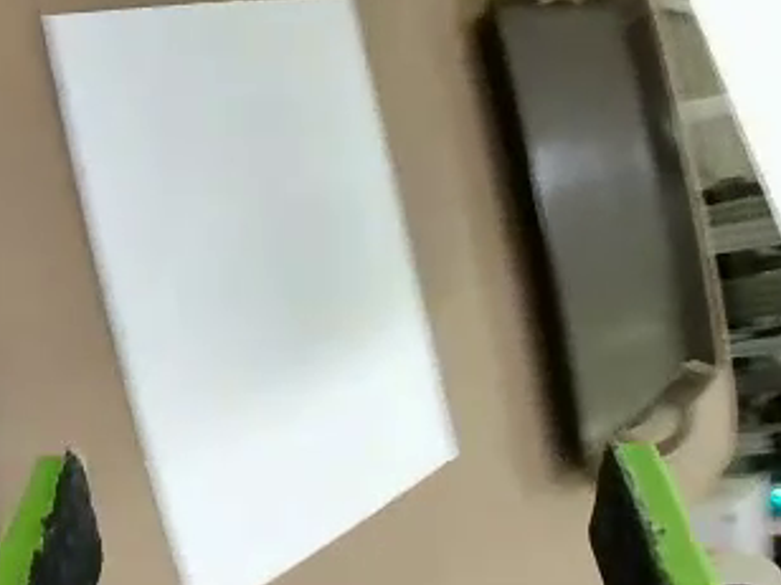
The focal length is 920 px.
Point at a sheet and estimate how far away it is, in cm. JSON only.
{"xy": [226, 138], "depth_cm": 46.6}
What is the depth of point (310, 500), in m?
0.470
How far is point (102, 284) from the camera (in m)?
0.401
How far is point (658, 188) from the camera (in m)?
0.821
